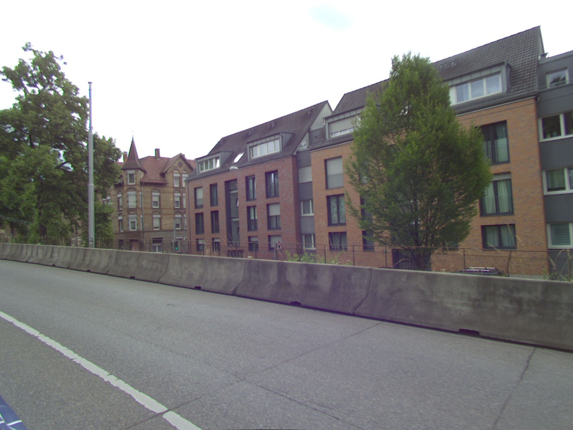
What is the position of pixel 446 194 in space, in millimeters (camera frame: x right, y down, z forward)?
(4104, -512, 9432)

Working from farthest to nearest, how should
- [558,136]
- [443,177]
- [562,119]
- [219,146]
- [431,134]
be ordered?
[219,146], [562,119], [558,136], [431,134], [443,177]

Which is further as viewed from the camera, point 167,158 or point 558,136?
point 167,158

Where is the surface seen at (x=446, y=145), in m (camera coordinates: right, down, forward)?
(4.32, -1.83, 9.92)

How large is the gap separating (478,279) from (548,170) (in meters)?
6.87

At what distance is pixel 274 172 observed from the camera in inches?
1248

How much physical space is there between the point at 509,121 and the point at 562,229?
20.0 ft

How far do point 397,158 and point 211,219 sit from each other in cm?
2848

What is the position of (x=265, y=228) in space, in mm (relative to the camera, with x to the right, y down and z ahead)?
(-1877, 1124, 31764)

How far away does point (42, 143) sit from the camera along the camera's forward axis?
23.5 meters

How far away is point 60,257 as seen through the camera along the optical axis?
13.9m

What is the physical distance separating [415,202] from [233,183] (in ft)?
93.3

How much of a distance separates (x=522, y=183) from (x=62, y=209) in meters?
27.3

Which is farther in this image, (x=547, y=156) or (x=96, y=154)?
(x=96, y=154)

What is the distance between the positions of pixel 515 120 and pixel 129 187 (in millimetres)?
44939

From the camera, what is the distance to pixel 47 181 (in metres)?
21.3

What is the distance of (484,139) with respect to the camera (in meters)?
9.70

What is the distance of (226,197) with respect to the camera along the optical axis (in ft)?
117

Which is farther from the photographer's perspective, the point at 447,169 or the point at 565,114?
the point at 565,114

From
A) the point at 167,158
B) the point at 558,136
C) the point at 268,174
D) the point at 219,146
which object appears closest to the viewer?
the point at 558,136

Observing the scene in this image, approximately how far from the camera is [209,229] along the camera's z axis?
122ft

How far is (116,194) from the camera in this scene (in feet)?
168

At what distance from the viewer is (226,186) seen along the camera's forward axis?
118ft
